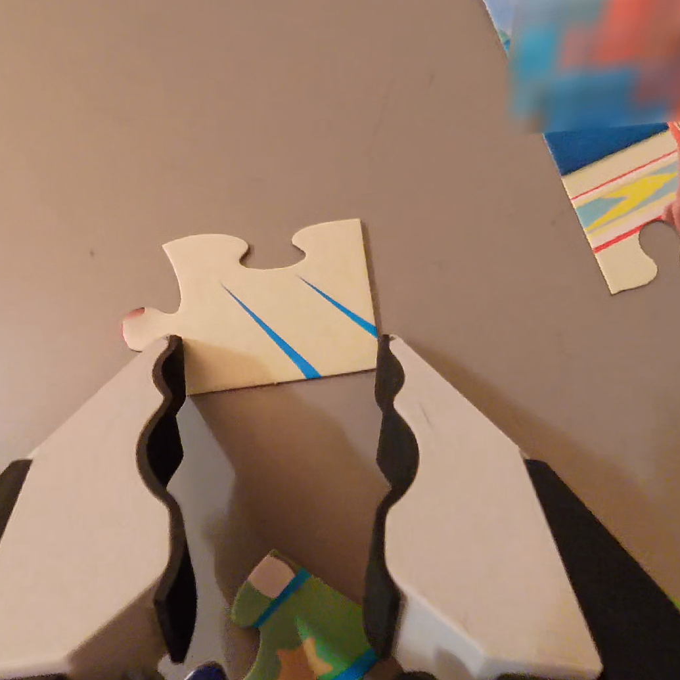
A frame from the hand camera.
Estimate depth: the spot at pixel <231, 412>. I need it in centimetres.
14.8 cm.
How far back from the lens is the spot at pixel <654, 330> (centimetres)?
17.1 cm.
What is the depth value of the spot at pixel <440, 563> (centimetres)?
7.3 cm.
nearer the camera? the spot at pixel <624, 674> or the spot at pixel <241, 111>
The spot at pixel <624, 674>.
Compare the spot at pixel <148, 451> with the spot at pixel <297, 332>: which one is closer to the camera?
The spot at pixel <148, 451>.
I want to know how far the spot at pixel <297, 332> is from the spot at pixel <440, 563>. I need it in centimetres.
9.2 cm.
